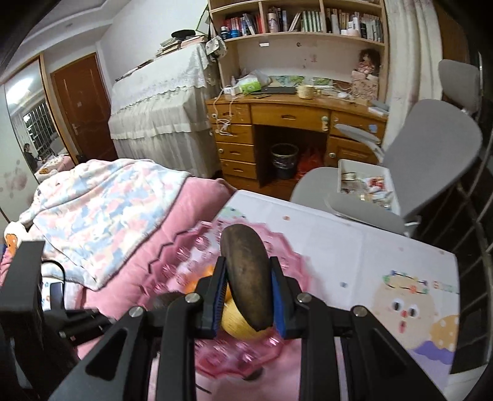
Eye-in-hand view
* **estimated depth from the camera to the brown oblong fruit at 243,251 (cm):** 10.5
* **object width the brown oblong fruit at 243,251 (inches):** 0.9
